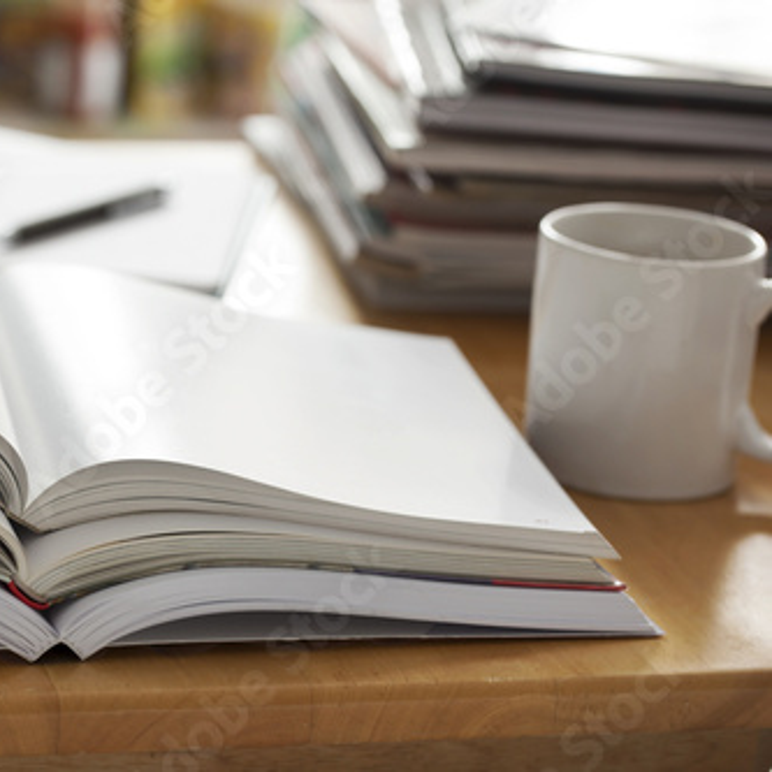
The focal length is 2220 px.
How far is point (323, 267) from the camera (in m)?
1.32
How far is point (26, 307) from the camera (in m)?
1.05
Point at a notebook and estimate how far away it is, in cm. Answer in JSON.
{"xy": [86, 177], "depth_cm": 136.5}
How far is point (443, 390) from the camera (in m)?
1.05
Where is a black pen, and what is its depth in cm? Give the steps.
Location: (89, 216)
Opposite edges: (3, 237), (165, 193)
Apparent size = sqrt((165 - 3)^2 + (237 - 193)^2) = 168 px
True size: about 9.9 cm
Distance from the camera = focal length * true size / apparent size = 2220 * 9.9 / 168 = 130.8 cm
